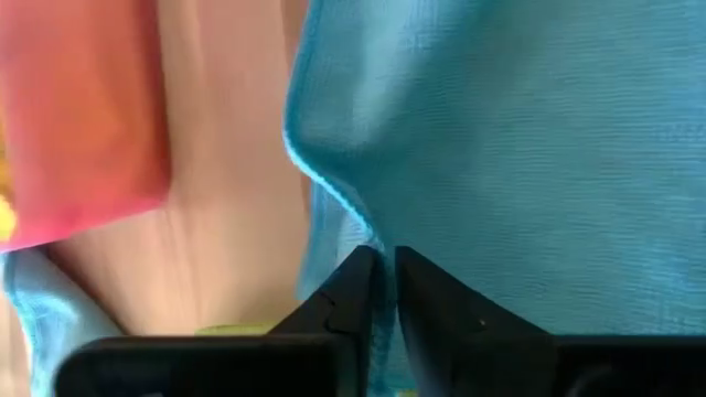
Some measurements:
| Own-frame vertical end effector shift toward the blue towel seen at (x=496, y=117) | up |
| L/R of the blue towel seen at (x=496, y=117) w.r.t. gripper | right |
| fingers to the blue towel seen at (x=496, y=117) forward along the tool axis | 0.021 m |
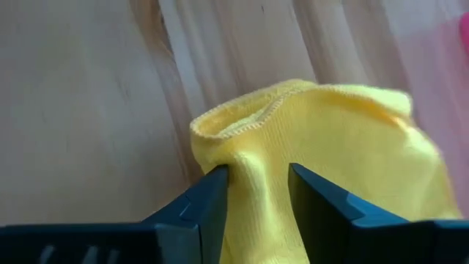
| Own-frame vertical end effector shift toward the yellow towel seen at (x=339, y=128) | up |
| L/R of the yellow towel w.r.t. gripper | right |
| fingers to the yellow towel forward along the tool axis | 0.028 m |
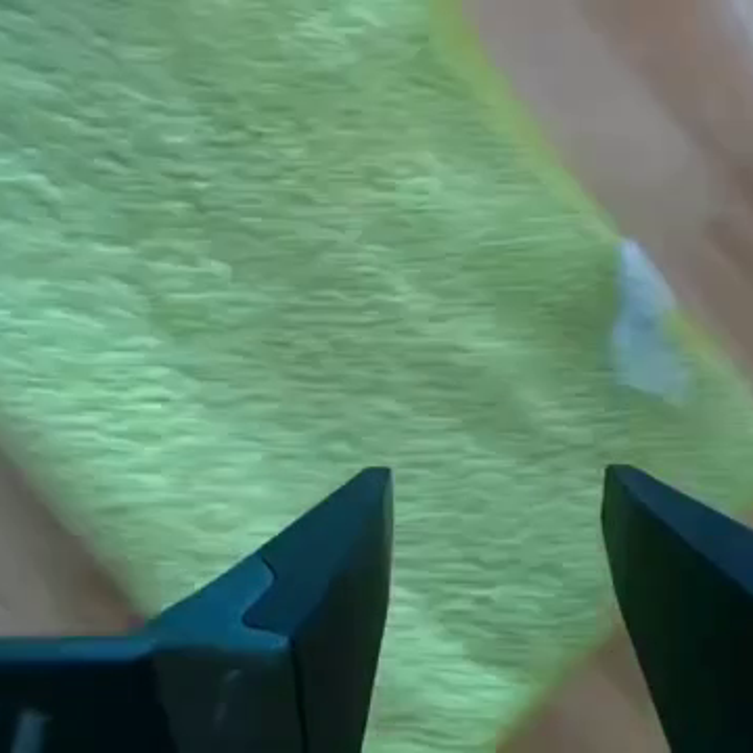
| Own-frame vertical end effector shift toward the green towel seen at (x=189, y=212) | up |
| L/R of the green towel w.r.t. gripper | left |
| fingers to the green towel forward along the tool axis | 0.068 m |
